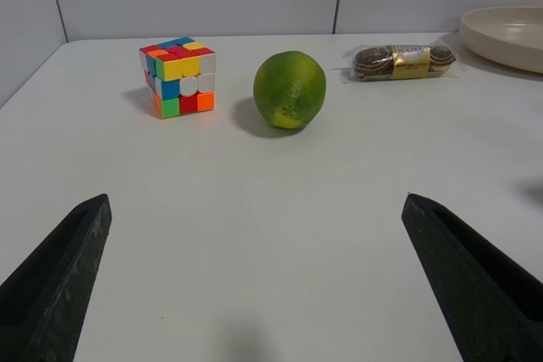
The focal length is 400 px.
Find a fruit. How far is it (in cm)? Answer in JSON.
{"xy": [289, 88], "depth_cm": 33.2}
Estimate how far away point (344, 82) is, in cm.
46.5
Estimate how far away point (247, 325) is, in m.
0.217
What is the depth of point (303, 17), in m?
0.606
